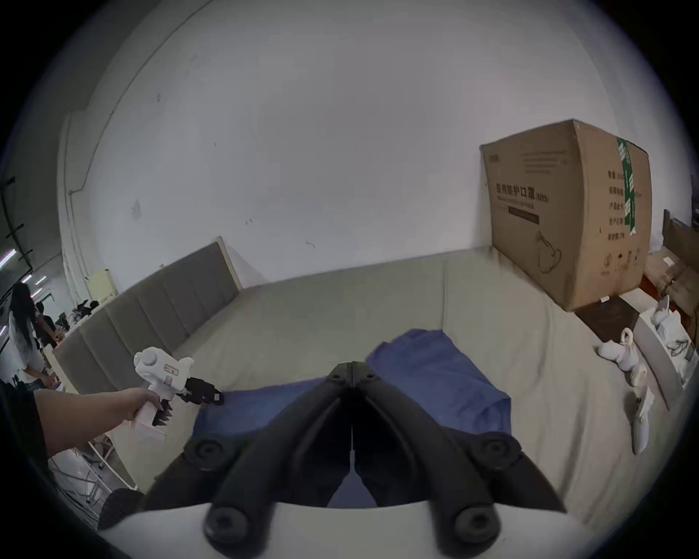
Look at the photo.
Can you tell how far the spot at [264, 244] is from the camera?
1.108 m

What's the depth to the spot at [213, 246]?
1.068 m

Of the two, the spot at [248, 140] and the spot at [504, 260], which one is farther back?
the spot at [248, 140]

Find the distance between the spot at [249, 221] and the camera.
1.065 m

